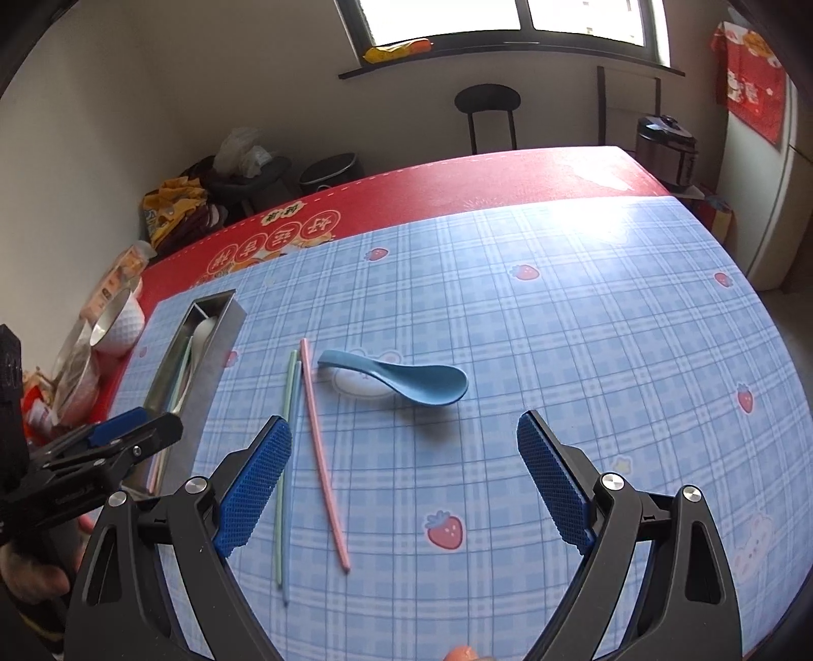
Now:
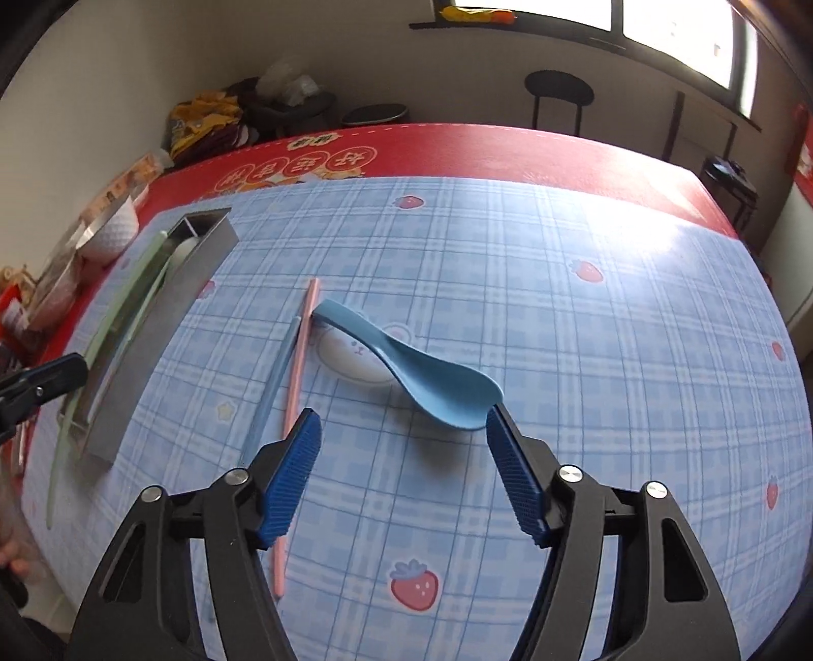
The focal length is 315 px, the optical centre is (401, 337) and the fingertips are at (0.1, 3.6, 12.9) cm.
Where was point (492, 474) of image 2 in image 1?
[480, 438]
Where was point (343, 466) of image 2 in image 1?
[373, 458]
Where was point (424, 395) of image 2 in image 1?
[415, 393]
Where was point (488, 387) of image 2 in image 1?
[457, 375]
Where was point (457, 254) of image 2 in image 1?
[422, 288]
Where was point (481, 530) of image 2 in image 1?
[482, 477]
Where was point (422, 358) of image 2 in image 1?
[408, 369]
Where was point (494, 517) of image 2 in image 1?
[489, 466]
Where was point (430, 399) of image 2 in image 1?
[420, 394]
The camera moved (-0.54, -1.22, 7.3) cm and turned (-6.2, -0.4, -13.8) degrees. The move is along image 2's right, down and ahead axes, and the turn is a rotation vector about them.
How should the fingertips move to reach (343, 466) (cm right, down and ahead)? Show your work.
Same point in image 1: (373, 458)
Lens distortion: small
With the camera's turn undone = (373, 458) rotated by (6.2, 0.4, 13.8) degrees = (353, 411)
Shift in y = 411 − 466 = -55 px
Pixels from centre = 411 − 337 = 74 px
Depth = (focal length × move down − pixels from centre × move ahead) / shift = (315 × (-1.22) − 74 × 7.3) / (-55) = (-384.3 − 540.2) / (-55) = -924.5 / (-55) = 16.8 cm
Right of the camera ≈ -3.3 cm
Down from the camera ≈ 7.4 cm
From the fingertips = (right, down, depth) − fingertips = (-3.3, 7.4, 16.8) − (0.1, 3.6, 12.9) = (-3.4, 3.8, 3.9) cm
Would closing now pinch that exact spot? no
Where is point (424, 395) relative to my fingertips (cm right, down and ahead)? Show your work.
Same point in image 1: (415, 393)
Lens distortion: small
With the camera's turn undone = (415, 393) rotated by (6.2, 0.4, 13.8) degrees = (407, 361)
Shift in y = 361 − 395 = -34 px
Pixels from centre = 361 − 337 = 24 px
Depth = (focal length × move down − pixels from centre × move ahead) / shift = (315 × (-1.22) − 24 × 7.3) / (-34) = (-384.3 − 175.2) / (-34) = -559.5 / (-34) = 16.5 cm
Right of the camera = (x − centre x) × depth / focal length = (424 − 401) × 16.5 / 315 = 1.2 cm
Down from the camera = (y − centre y) × depth / focal length = (395 − 337) × 16.5 / 315 = 3.0 cm
From the fingertips = (right, down, depth) − fingertips = (1.2, 3.0, 16.5) − (0.1, 3.6, 12.9) = (1.1, -0.6, 3.6) cm
Would closing now pinch that exact spot? no
